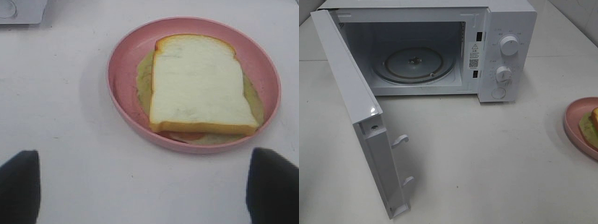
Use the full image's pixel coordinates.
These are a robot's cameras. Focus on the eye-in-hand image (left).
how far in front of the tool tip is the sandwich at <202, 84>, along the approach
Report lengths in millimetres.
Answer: 268 mm
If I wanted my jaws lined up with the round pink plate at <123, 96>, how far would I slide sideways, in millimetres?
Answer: left: 19 mm
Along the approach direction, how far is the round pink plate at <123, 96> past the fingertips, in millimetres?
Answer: 305 mm
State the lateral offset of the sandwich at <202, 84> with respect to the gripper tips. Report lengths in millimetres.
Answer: right: 70 mm
